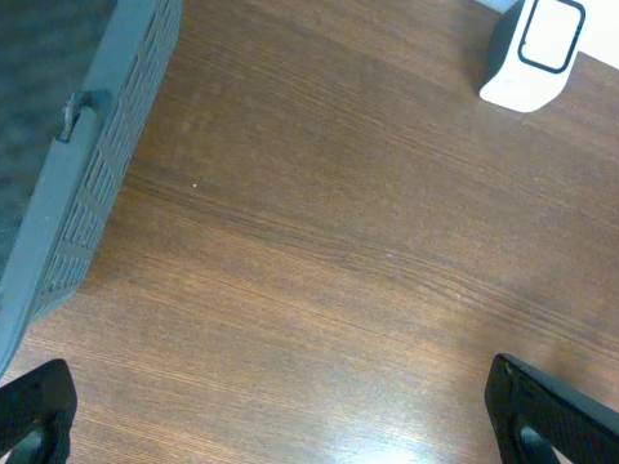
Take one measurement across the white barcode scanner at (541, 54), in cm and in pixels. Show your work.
Actual span ≈ 10.2 cm
Edge pixels: (491, 42), (572, 62)
Apparent span = √((572 − 491)² + (62 − 42)²) = 83 px
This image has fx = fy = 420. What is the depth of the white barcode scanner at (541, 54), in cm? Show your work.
Distance from the camera = focal length × actual span / apparent span = 420 × 10.2 / 83 = 51.6 cm
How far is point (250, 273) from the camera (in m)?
0.478
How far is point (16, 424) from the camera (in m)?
0.076
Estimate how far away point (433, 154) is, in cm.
54.8
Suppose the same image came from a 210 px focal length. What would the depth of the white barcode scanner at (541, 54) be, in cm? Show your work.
Distance from the camera = focal length × actual span / apparent span = 210 × 10.2 / 83 = 25.8 cm
